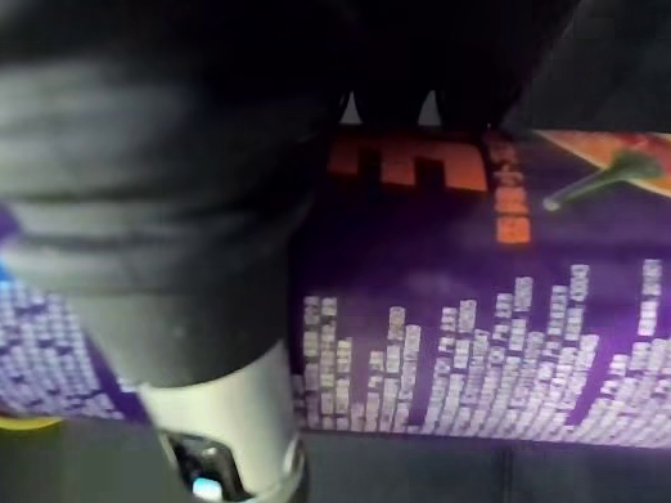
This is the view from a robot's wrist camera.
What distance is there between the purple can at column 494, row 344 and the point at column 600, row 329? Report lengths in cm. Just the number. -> 2
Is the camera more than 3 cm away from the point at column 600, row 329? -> Yes
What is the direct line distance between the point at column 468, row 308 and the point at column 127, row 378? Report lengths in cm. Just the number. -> 6
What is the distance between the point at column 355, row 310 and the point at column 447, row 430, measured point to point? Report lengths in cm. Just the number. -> 3
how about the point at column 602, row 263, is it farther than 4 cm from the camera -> Yes
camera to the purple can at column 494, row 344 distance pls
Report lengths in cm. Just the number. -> 7
